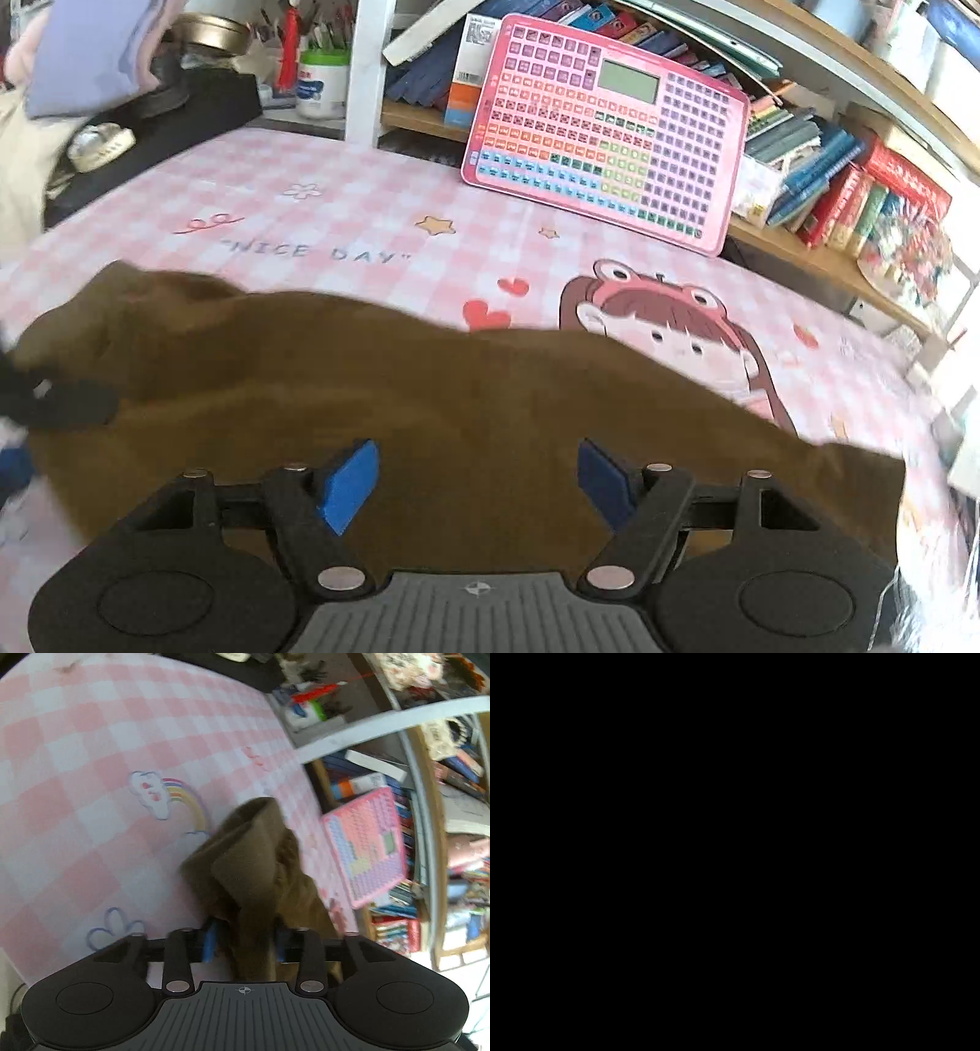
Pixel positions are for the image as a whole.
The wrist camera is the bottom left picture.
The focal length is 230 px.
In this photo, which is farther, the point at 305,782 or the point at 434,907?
the point at 434,907

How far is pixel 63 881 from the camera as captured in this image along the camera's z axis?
89 mm

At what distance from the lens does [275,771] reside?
351 millimetres

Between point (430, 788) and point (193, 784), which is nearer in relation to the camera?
point (193, 784)

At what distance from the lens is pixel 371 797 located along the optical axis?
483mm

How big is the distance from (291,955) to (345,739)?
50.7 centimetres

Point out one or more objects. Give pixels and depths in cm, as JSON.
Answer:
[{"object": "brown garment", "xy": [254, 867], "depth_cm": 12.0}, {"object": "tablecloth", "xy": [92, 745], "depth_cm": 10.9}]

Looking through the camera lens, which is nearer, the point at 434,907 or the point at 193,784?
the point at 193,784

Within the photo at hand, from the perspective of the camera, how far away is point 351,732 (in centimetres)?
41.4

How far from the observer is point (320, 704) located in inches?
20.66

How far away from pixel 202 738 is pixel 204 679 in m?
0.13

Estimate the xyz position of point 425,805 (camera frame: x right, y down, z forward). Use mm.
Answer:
(531, -172, 508)

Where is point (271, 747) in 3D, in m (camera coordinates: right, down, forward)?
(0.045, -0.206, 0.368)

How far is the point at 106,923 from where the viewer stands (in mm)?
103

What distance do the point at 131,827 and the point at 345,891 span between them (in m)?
0.58

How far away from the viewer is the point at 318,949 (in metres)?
0.08

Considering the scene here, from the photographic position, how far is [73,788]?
98 mm

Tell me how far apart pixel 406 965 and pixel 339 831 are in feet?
1.64
